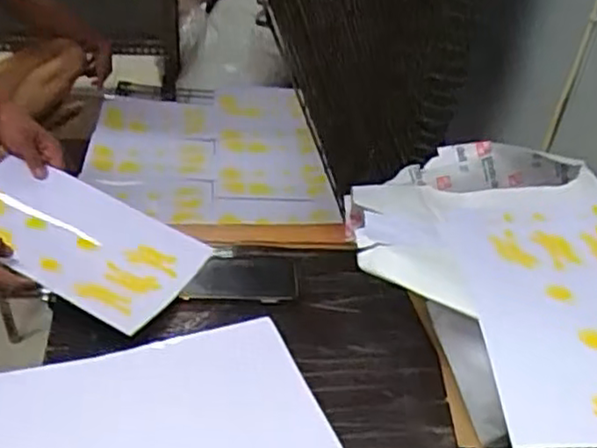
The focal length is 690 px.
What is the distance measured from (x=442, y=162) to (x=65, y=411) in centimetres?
57.5

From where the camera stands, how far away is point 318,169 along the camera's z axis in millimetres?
1889

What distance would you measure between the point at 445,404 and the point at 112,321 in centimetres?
38.8

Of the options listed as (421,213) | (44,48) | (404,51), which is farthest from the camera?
(44,48)

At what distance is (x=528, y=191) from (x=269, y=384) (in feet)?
1.429

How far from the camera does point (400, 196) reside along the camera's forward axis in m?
0.869

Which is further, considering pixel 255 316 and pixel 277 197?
pixel 277 197

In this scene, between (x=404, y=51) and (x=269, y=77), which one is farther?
(x=269, y=77)

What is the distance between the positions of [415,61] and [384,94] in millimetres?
149

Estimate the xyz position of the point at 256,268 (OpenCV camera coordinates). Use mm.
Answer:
(-57, 60, 942)

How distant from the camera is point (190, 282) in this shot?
89.9 cm

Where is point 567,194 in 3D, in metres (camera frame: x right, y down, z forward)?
(0.345, -0.038, 0.882)

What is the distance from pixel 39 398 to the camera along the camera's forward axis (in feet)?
2.366

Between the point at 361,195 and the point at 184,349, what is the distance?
281 millimetres

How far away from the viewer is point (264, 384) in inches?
29.63

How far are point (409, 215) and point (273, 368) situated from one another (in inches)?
9.55

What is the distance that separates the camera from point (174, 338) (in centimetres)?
80.5

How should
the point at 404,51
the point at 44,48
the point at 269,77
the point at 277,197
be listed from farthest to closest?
1. the point at 269,77
2. the point at 44,48
3. the point at 277,197
4. the point at 404,51

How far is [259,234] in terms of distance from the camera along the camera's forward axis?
101.6 cm

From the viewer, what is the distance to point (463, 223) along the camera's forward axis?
0.833 meters

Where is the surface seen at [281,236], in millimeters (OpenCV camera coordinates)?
(-26, 19, 1032)

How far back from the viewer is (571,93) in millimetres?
958

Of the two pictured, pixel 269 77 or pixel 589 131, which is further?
pixel 269 77
